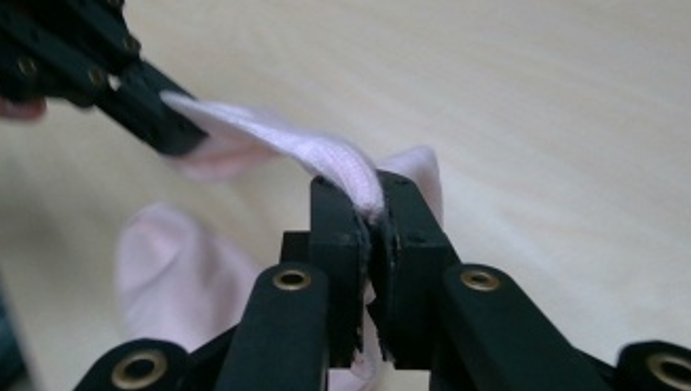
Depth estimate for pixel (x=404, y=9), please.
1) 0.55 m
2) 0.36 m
2
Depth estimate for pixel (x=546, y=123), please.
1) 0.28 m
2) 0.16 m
1
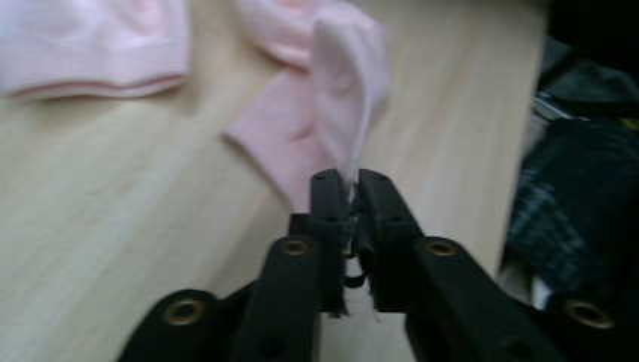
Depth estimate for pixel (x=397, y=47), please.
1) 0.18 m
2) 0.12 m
1
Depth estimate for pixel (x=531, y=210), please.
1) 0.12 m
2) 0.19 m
2
